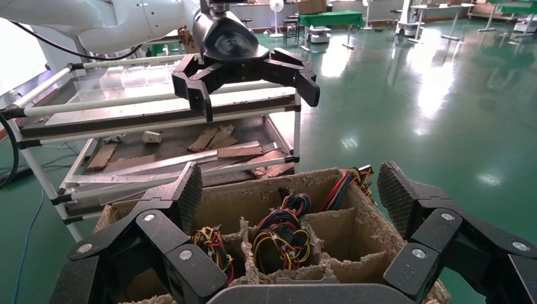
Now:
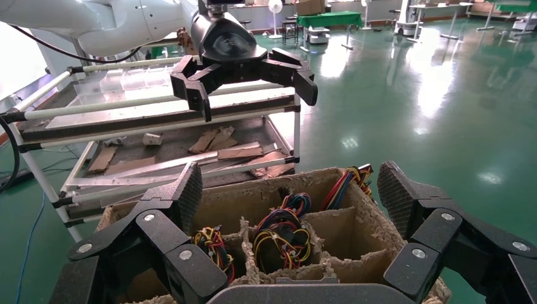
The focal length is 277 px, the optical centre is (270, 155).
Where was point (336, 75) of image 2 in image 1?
[337, 74]
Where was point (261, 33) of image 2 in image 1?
[262, 32]
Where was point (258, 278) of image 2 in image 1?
[257, 278]
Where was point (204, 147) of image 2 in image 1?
[203, 146]
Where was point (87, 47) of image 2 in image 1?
[87, 44]
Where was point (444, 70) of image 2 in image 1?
[445, 71]
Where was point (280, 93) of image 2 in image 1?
[280, 92]
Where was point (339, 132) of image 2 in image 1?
[339, 131]
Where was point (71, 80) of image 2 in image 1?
[71, 77]
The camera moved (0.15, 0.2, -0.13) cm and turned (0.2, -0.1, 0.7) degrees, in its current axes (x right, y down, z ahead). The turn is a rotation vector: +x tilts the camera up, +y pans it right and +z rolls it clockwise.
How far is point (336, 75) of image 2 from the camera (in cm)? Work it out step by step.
Match in image 1: (337, 74)
Lens distortion: small
Corrected for the turn = (337, 74) rotated by (-0.2, 0.1, -0.7) degrees = (336, 74)
Disparity in y = 74 − 75 = -1 px, too small to triangulate
Estimated depth ≈ 382.0 cm
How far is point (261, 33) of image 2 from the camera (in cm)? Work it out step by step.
Match in image 1: (262, 32)
Lens distortion: small
Corrected for the turn = (262, 32) rotated by (-0.2, 0.1, -0.7) degrees = (261, 33)
Disparity in x = 261 − 261 = 0 px, too small to triangulate
Estimated depth ≈ 583.8 cm
